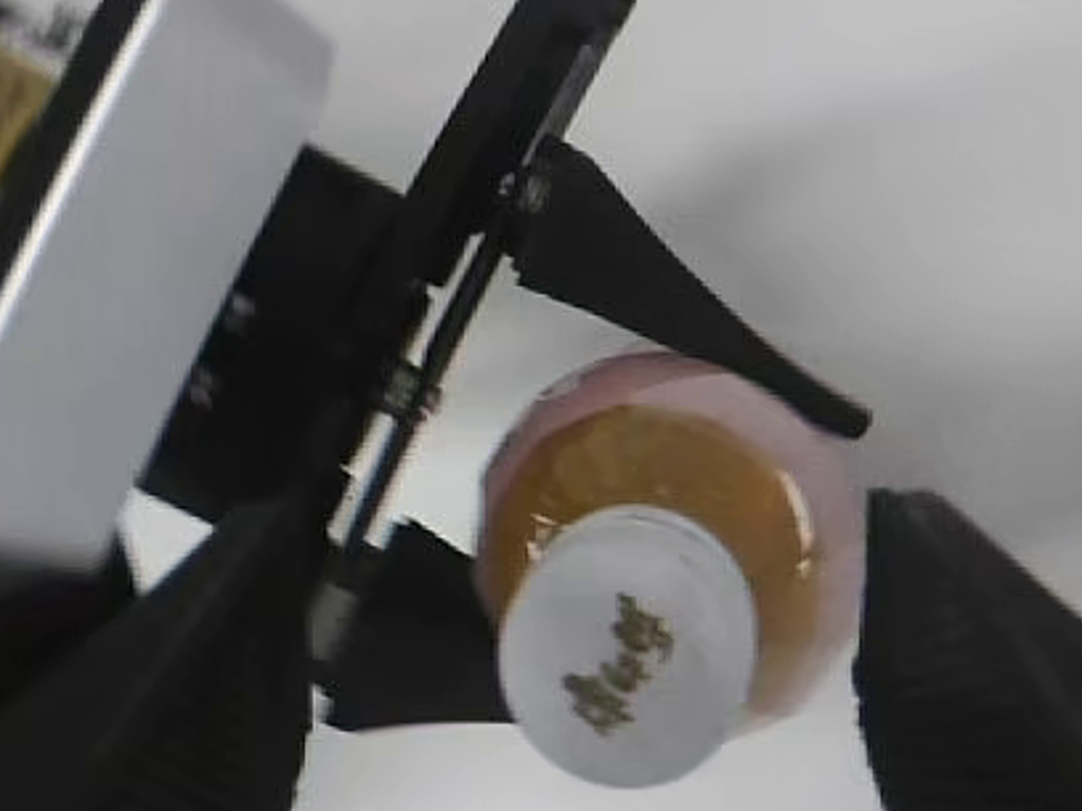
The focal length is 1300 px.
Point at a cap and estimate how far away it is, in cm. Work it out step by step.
Position in the image: (632, 626)
Endpoints: (628, 507), (628, 785)
Size in pixels = 785 - 507 = 278 px
Actual size ≈ 3.1 cm
Depth = focal length × actual size / size in pixels = 1300 × 3.1 / 278 = 14.5 cm
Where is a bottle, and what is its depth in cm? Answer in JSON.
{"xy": [674, 528], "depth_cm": 15.6}
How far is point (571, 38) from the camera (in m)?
0.226
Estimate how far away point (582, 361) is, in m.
0.390
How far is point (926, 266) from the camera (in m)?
0.375
